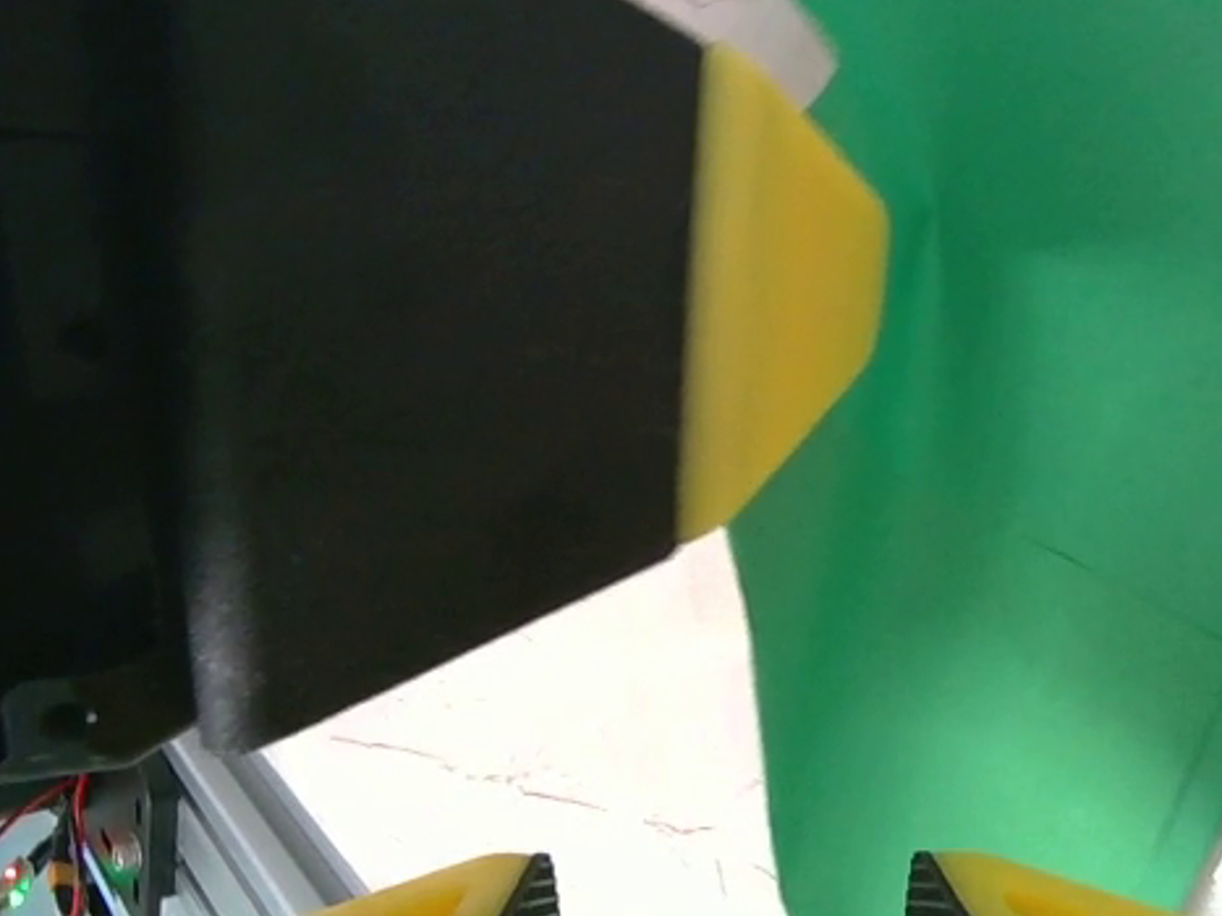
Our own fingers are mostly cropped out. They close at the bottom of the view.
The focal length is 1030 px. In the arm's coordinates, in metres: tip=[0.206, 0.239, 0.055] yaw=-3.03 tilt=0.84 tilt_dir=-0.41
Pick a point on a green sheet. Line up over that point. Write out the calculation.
Green sheet: at (1095, 409)
Where the gripper would land: (1000, 774)
Gap right in the image ≈ 0.012 m
Gap up in the image ≈ 0.045 m
Image right, in the arm's axes = (cos(yaw), sin(yaw)) = (cos(-3.03), sin(-3.03)) = (-0.994, -0.111)
Image up, in the arm's axes = (-sin(yaw), cos(yaw)) = (0.111, -0.994)
Move = gap right * image right + gap up * image up = 0.012 * (-0.994, -0.111) + 0.045 * (0.111, -0.994) = (-0.007, -0.046) m
New position = tip + move = (0.206, 0.239) + (-0.007, -0.046) = (0.199, 0.193) m
Distance to move = sqrt((-0.007)^2 + (-0.046)^2) = 0.047 m
Already lined up (within 0.02 m)? 0.047 >= 0.02, so no
